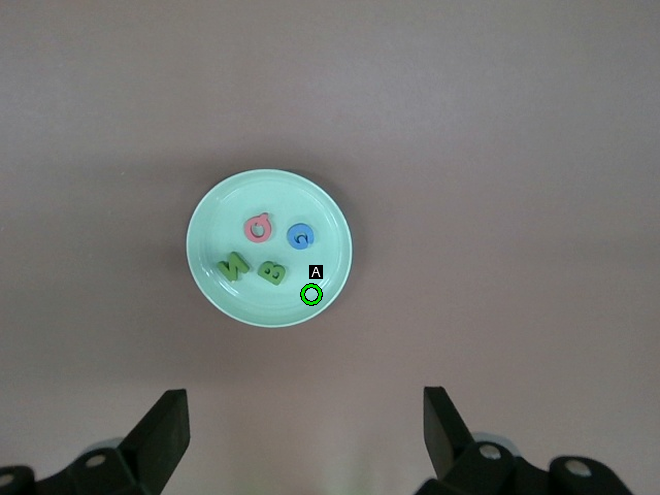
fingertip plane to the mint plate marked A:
34.8 centimetres
